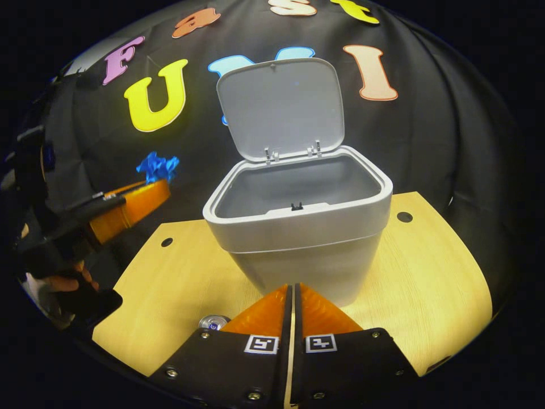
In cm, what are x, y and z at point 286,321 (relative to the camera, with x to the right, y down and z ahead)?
(0.6, 7.9, 8.7)

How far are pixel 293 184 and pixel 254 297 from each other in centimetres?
28.1

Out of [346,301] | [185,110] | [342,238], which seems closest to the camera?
[342,238]

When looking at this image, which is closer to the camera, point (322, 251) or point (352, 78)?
point (322, 251)

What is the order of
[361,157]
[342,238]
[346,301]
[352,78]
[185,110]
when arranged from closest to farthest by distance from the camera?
[342,238] → [361,157] → [346,301] → [352,78] → [185,110]

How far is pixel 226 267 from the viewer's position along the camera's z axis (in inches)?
17.16

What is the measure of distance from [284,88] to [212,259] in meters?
0.484

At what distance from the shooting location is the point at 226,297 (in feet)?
1.165

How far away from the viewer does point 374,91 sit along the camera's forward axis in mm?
392

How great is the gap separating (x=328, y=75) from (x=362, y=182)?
19.4 cm

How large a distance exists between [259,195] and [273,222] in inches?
7.44

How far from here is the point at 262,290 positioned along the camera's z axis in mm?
233

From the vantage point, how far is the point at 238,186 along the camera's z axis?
0.887 ft

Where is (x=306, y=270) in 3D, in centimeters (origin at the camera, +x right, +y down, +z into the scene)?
(3.7, 8.4, 19.0)

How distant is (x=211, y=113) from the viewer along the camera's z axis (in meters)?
0.481

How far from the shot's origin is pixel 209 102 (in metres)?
0.459

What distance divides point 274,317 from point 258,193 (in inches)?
10.08

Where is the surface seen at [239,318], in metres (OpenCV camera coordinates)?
(-0.023, 0.079, 0.090)

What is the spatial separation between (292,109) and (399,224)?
442 mm

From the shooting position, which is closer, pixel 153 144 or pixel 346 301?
pixel 346 301

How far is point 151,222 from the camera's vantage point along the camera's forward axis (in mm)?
714

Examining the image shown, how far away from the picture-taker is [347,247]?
163 mm

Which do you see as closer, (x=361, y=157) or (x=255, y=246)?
(x=255, y=246)
